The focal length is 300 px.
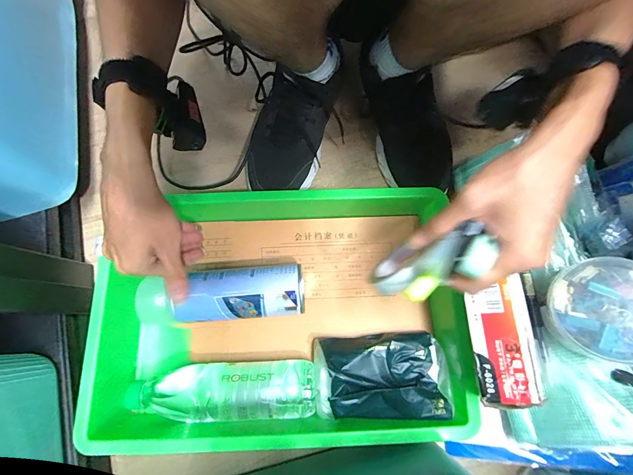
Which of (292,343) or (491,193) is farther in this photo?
(292,343)

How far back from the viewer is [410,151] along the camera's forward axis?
43.1 centimetres

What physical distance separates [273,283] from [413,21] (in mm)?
309

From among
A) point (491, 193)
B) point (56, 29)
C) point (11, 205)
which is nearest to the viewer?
point (491, 193)

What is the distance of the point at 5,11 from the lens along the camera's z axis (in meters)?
0.355

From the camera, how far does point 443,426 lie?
31.7 centimetres

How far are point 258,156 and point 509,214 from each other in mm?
329

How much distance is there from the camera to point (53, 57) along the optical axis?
410 mm

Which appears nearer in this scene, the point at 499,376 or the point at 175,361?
the point at 499,376

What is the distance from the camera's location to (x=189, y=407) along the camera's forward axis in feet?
1.141

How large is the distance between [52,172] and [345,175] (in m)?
0.397

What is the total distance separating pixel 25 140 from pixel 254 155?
27.0 cm

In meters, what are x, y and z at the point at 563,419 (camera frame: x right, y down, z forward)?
(0.255, 0.188, 0.312)

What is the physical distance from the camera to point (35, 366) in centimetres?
32.8

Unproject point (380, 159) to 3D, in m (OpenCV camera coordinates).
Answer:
(0.098, -0.120, 0.466)

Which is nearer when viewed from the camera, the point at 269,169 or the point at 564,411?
the point at 564,411

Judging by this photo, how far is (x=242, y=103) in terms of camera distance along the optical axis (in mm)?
510

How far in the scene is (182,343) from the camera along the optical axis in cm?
40.6

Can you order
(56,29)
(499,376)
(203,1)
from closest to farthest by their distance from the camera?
(203,1)
(499,376)
(56,29)

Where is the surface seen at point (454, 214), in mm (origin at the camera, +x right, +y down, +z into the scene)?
(108, -18, 236)

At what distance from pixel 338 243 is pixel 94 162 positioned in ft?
1.325

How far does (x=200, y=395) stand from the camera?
35.2 centimetres

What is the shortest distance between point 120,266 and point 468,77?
56.2cm
